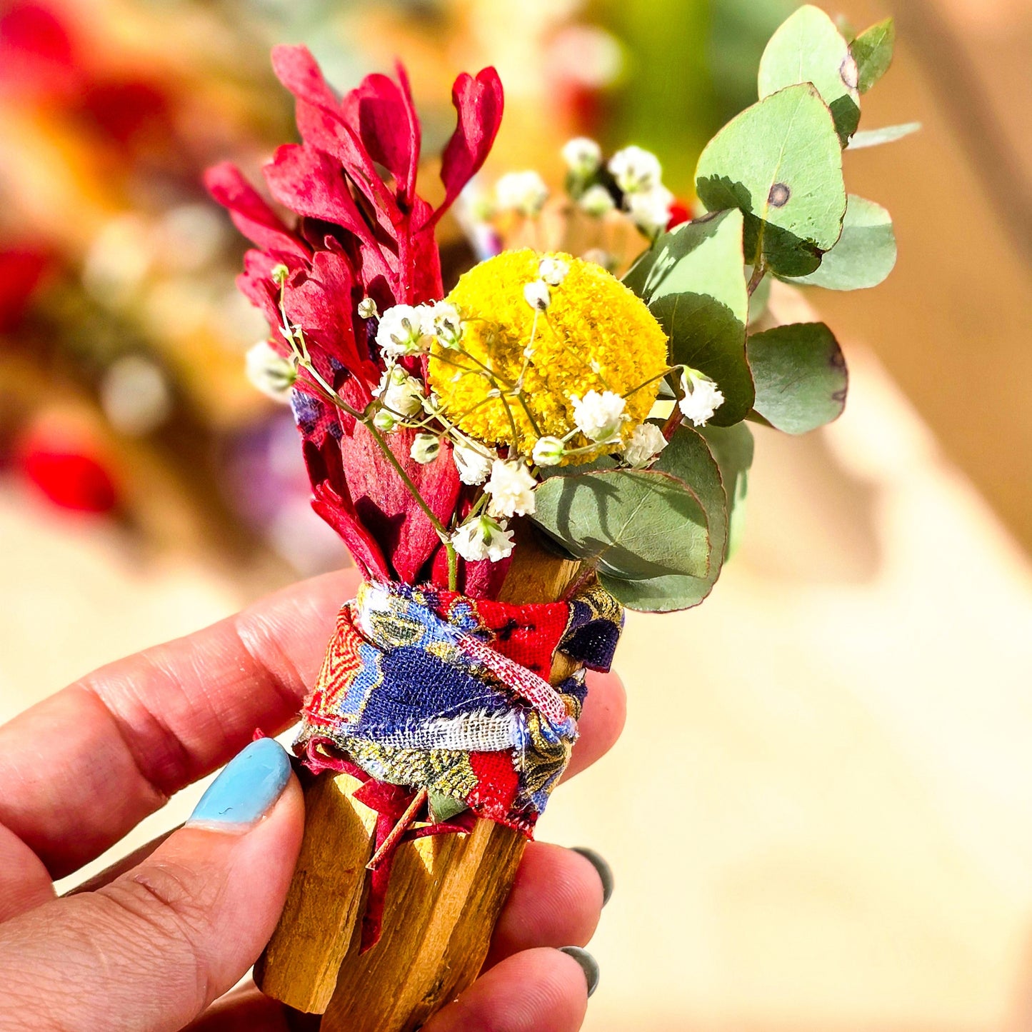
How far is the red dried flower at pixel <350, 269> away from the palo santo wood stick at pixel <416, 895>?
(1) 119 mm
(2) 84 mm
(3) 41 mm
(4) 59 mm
(2) 84 mm
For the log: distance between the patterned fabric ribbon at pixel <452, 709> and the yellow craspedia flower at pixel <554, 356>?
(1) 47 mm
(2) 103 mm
(1) 47 mm
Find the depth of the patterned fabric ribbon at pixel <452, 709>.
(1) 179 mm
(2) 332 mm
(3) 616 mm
(1) 179 mm
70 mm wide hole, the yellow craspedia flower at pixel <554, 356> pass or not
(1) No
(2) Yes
(2) Yes
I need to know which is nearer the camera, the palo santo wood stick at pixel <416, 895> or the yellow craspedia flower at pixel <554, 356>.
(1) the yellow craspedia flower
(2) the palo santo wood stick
(1) the yellow craspedia flower
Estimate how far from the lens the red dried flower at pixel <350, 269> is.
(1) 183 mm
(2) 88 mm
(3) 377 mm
(1) 183 mm
